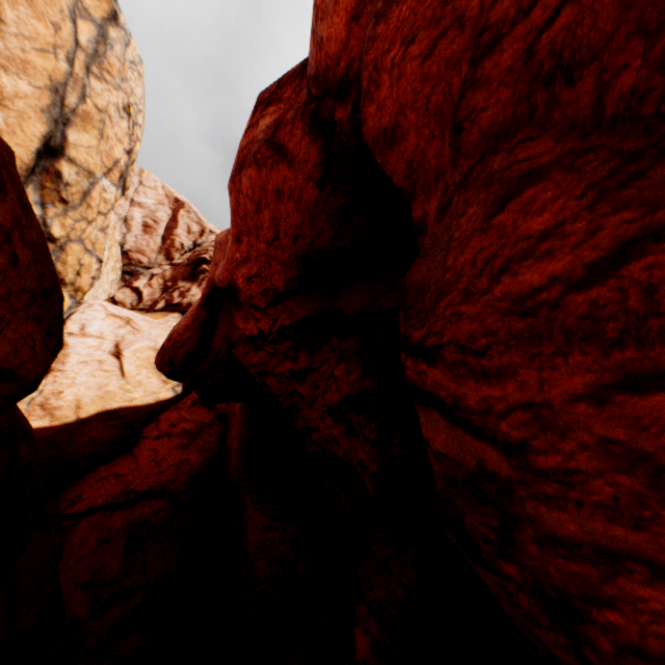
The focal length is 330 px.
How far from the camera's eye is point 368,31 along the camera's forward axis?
9.26 ft

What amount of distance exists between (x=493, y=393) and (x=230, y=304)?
26.3ft

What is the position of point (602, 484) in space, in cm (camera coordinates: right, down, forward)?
(134, 75, 165)

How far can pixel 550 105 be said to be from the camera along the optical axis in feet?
6.30

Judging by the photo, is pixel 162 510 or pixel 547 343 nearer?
pixel 547 343

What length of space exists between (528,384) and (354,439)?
308 centimetres

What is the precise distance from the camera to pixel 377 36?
2.75m

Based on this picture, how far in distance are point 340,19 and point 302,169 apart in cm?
147

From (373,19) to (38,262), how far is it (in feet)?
11.8

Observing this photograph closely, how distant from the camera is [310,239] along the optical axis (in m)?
4.79

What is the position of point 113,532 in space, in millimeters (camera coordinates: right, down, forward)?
(-8207, 7505, 12477)

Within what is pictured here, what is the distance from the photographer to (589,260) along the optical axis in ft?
5.36

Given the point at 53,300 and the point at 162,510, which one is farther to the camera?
the point at 162,510

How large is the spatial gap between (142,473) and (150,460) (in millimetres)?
609

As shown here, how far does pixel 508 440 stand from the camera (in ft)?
6.77

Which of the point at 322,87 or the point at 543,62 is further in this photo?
the point at 322,87

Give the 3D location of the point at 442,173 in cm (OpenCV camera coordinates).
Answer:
(91, -132, 276)

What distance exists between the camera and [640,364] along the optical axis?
1.54m

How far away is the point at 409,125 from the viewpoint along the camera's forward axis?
2822 millimetres

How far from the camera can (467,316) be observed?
2.20m

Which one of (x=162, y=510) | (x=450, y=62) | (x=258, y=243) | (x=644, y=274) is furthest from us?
(x=162, y=510)

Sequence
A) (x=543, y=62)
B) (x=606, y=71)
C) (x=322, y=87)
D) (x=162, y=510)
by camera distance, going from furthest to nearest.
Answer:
(x=162, y=510), (x=322, y=87), (x=543, y=62), (x=606, y=71)

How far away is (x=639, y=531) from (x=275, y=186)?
190 inches
